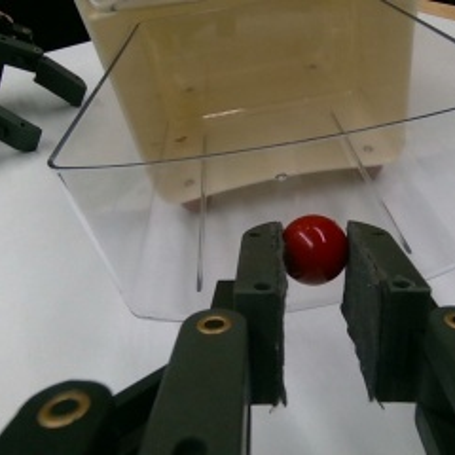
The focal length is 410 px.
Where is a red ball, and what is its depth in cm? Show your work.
Location: (313, 249)
Endpoints: (315, 215), (315, 285)
Size in pixels = 285 - 215 = 70 px
Real size ≈ 1.7 cm
Distance from the camera = focal length * real size / size in pixels = 410 * 1.7 / 70 = 10.0 cm
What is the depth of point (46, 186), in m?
0.27
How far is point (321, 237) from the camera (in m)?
0.10
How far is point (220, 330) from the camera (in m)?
0.07
